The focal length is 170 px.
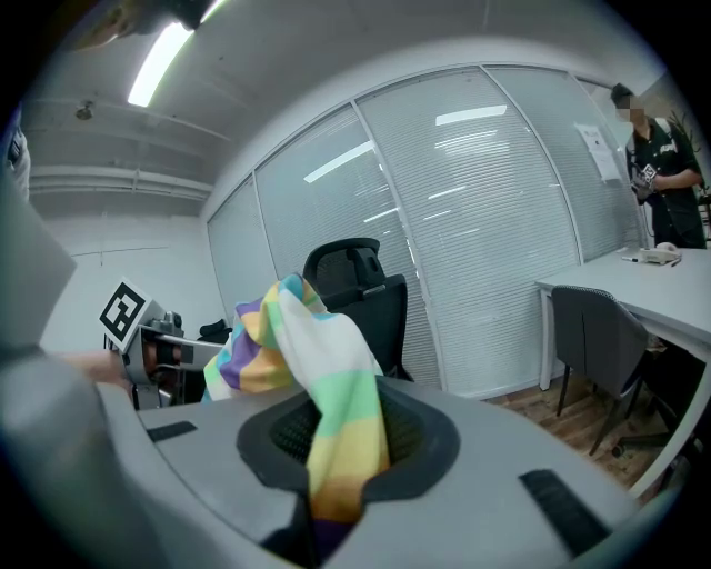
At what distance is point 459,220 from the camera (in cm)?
81.6

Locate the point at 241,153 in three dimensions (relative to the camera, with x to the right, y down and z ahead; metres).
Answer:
(-1.226, -1.432, 1.300)

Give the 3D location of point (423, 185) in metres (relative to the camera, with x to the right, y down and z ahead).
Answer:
(0.394, -0.599, 0.852)

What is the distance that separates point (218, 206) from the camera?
1.498m

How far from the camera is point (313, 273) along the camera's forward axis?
45.5cm

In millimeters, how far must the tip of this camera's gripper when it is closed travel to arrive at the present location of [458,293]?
968

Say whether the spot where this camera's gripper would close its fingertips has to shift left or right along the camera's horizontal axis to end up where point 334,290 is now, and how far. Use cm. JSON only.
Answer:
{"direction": "left", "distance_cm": 5.6}

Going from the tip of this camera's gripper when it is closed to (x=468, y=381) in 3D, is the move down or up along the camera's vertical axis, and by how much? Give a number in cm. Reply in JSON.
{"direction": "down", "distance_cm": 56.8}

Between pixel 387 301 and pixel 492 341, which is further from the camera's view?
pixel 492 341

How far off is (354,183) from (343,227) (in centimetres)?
29.9

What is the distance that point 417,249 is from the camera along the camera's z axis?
36.28 inches

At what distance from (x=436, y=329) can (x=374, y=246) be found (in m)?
0.693

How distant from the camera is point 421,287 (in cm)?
94.1

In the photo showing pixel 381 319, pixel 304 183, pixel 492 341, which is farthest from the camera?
pixel 304 183

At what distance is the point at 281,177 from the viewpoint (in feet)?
3.872

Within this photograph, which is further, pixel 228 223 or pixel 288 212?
pixel 228 223

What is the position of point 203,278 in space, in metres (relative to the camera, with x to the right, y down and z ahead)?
(-1.813, -0.110, 1.590)

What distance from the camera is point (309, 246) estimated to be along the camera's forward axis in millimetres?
1171

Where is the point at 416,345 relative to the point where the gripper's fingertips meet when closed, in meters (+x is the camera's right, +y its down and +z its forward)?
(0.386, 0.312, 0.894)

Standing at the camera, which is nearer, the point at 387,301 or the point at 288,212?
the point at 387,301

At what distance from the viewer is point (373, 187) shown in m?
0.958

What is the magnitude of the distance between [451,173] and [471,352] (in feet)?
3.531

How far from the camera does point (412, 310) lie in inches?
38.73

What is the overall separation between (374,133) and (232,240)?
5.317 ft

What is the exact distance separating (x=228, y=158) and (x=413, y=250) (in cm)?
228.9

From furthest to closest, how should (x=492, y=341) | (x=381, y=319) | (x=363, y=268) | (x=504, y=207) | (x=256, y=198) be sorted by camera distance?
(x=256, y=198) → (x=492, y=341) → (x=504, y=207) → (x=381, y=319) → (x=363, y=268)

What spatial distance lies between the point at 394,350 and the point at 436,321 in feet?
1.368
